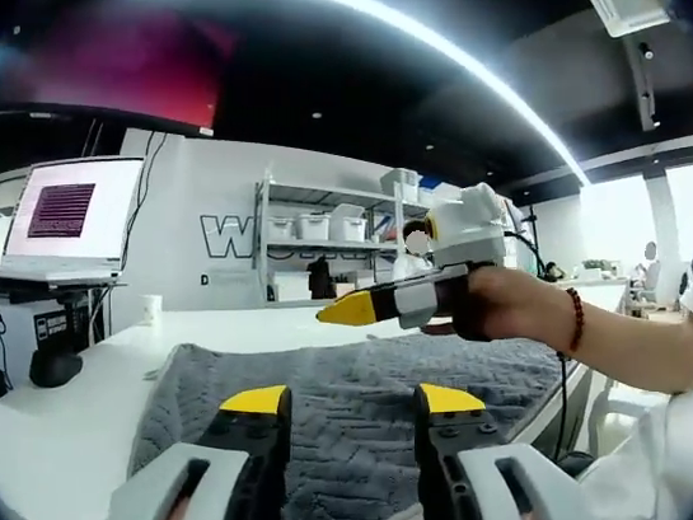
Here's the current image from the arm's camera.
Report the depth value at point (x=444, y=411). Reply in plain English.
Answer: Point (x=444, y=411) is at a depth of 8.0 cm.
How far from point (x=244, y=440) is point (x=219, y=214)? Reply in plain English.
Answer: A straight line from point (x=219, y=214) to point (x=244, y=440) would be 238.1 cm long.
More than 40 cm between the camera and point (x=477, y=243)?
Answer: No.
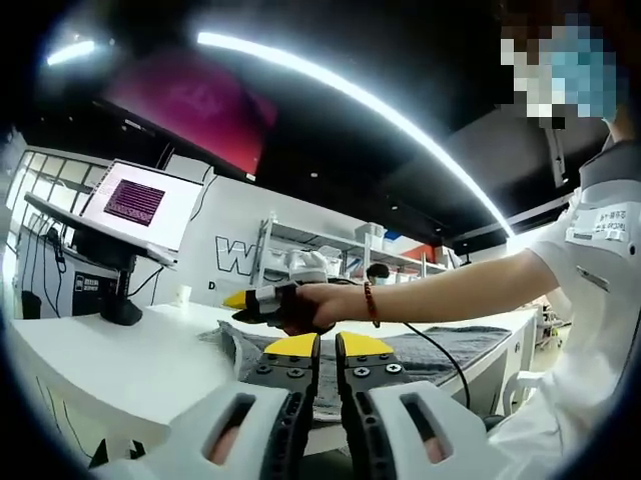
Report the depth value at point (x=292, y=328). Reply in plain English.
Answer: Point (x=292, y=328) is at a depth of 32.9 cm.
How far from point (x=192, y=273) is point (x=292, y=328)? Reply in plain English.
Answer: A straight line from point (x=292, y=328) to point (x=192, y=273) would be 258.1 cm long.
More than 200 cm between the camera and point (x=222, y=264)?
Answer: Yes.
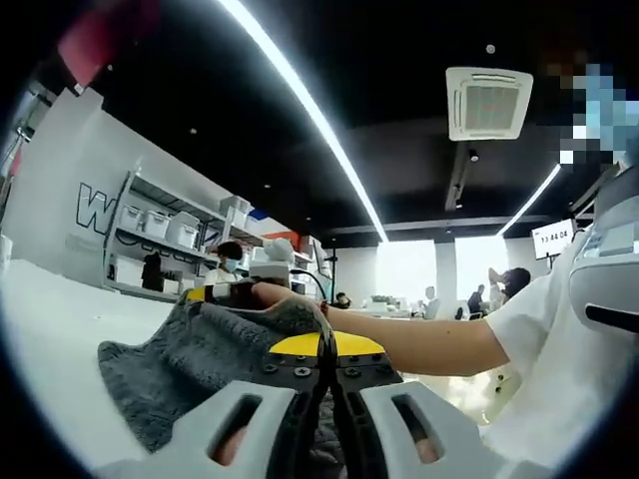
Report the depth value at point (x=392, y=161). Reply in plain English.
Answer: Point (x=392, y=161) is at a depth of 310.8 cm.
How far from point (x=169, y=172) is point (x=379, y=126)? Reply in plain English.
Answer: A straight line from point (x=379, y=126) to point (x=169, y=172) would be 304.7 cm long.
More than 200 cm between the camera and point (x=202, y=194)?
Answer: Yes.
